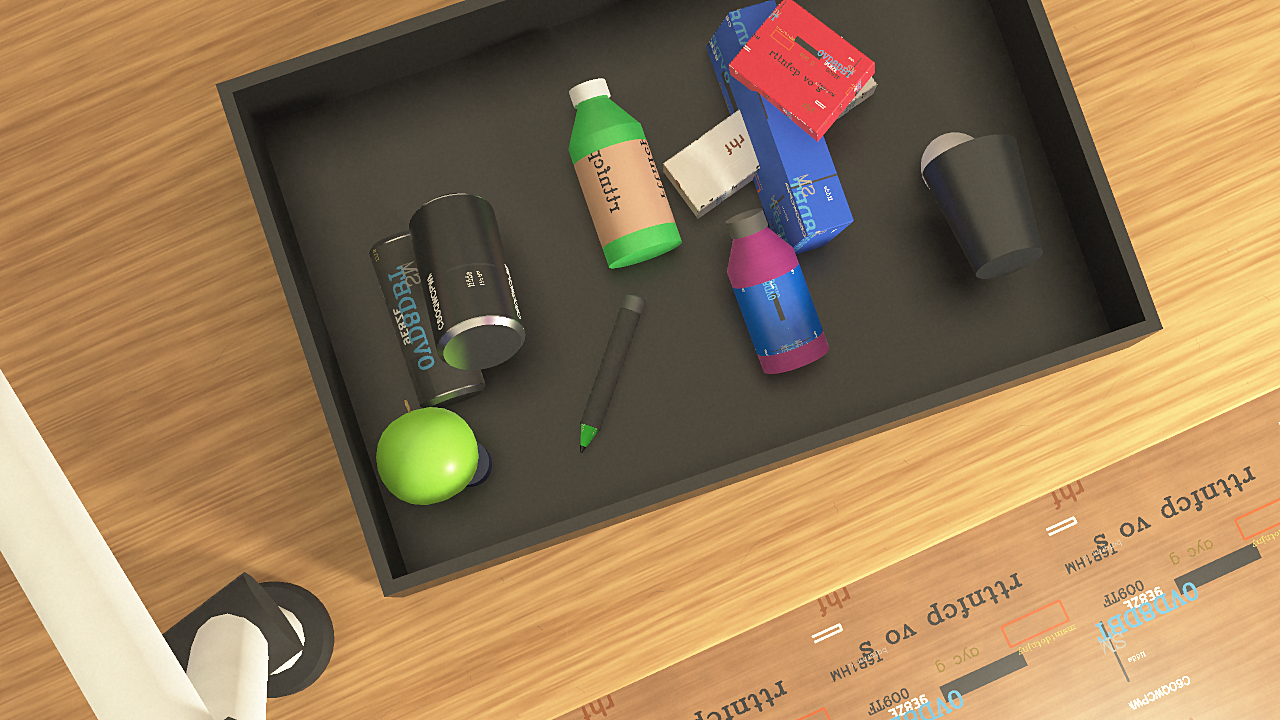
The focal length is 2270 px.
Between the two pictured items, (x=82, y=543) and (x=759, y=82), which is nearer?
(x=82, y=543)

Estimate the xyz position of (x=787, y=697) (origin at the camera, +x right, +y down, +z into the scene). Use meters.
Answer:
(0.154, 0.352, 2.363)

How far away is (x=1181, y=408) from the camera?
1.770 m

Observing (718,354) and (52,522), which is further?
(718,354)

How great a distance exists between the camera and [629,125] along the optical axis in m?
1.742

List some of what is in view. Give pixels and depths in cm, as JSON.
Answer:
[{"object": "box", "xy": [780, 148], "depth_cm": 170.1}]

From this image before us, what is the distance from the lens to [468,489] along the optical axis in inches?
69.47

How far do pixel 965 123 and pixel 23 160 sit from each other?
0.747m

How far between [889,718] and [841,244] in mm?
747

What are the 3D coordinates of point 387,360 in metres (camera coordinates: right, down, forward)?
(-0.198, 0.000, 1.776)

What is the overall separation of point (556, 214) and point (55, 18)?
1.417ft

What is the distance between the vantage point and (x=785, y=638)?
7.774 feet

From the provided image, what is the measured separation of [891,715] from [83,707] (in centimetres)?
92.7

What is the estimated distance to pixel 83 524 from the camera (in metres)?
1.246

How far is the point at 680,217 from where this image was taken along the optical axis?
1.787 meters

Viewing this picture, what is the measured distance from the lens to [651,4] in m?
1.805

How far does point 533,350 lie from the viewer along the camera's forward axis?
5.827 ft
